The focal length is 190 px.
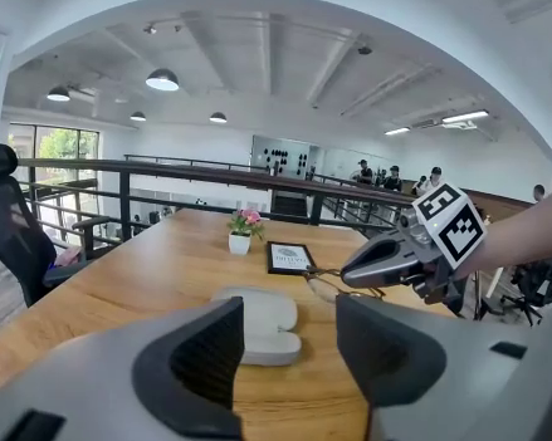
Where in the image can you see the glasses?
[325,287]

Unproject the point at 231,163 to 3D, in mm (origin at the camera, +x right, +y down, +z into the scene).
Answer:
(-1364, -1725, 5595)

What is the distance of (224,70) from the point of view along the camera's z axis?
412.5cm

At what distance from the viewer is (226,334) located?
97 millimetres

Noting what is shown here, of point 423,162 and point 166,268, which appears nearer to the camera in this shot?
point 166,268

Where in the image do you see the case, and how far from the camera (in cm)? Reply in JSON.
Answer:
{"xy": [268, 328], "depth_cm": 31.3}

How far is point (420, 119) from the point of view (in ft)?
13.364

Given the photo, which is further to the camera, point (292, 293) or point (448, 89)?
point (448, 89)

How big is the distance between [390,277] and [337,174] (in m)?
6.000

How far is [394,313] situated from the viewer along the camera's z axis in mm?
77

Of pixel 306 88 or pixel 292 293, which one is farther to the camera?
pixel 306 88

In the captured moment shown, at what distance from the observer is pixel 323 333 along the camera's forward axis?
0.341 metres

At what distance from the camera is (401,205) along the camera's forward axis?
1.148 m

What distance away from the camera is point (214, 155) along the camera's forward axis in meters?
5.539

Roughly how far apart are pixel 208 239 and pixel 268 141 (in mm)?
5385

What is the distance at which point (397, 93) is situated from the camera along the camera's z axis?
357.8cm

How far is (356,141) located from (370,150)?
1.826 feet

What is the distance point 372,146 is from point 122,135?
8.385 m

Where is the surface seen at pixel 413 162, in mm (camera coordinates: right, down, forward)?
(4448, -1831, 5116)
